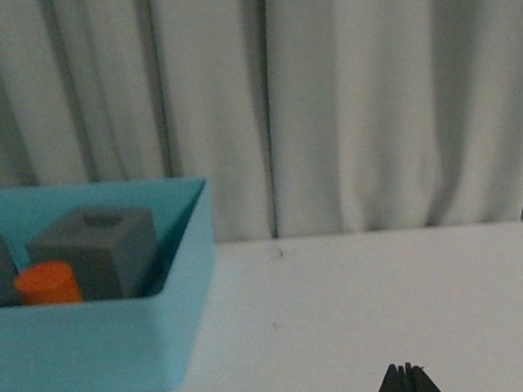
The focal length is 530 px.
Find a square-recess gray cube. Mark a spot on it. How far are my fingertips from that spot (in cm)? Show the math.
Where the fingertips would meet: at (382, 377), depth ≈ 10.0 cm
Square-recess gray cube: at (109, 245), depth ≈ 50.7 cm
Ahead = object depth - fingertip depth = 50.7 - 10.0 = 40.7 cm
Right of the fingertips ≈ -22.9 cm
Down from the fingertips ≈ -3.4 cm
Straight-line distance = √(ahead² + right² + down²) = √(40.7² + (-22.9)² + (-3.4)²) = 46.8 cm
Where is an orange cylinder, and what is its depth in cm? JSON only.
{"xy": [47, 284], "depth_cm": 46.0}
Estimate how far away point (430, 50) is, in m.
0.589
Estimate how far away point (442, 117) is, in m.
0.639
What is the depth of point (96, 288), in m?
0.527
